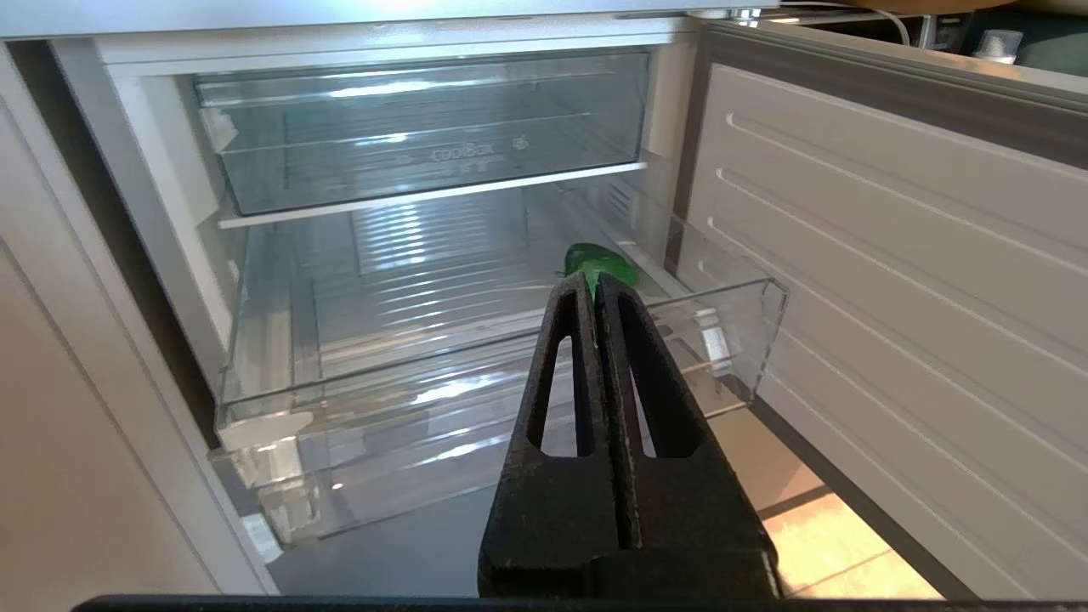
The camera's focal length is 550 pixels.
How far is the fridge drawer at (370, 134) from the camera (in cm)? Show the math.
True size ≈ 43.3 cm
Edges: (212, 145), (641, 117)
Size in pixels = sqrt((641 - 212)^2 + (145 - 117)^2) = 430 px
Depth = focal length * true size / size in pixels = 550 * 43.3 / 430 = 55.4 cm
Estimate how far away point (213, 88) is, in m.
0.443
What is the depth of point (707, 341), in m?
0.490
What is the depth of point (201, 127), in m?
0.463
